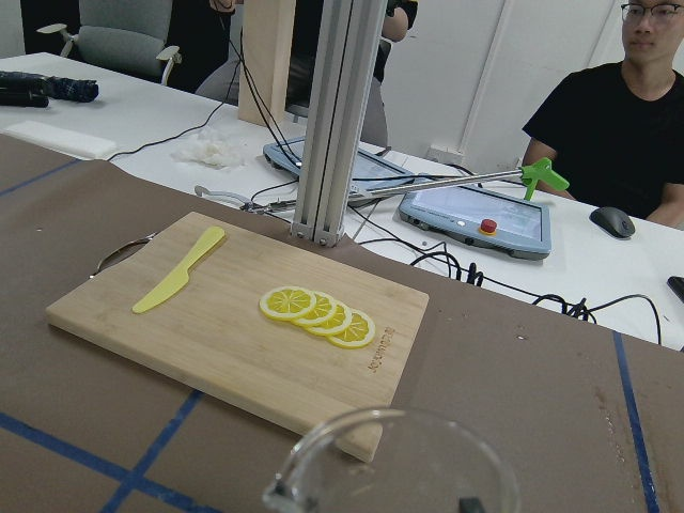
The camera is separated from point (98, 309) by 47.7 centimetres.
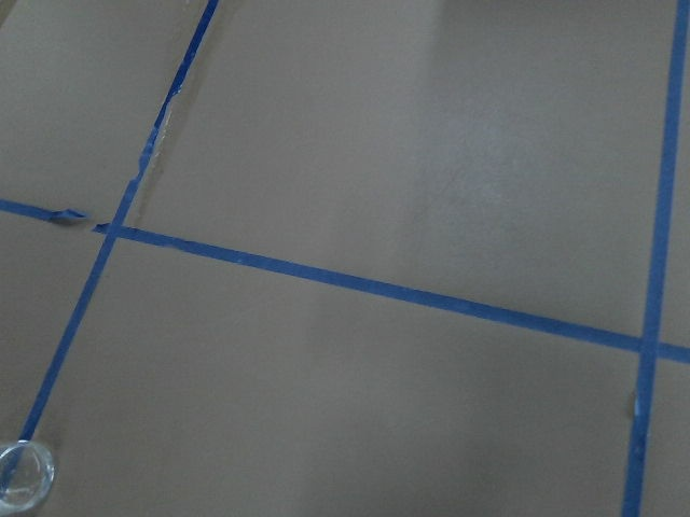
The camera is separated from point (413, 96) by 40.8 centimetres.
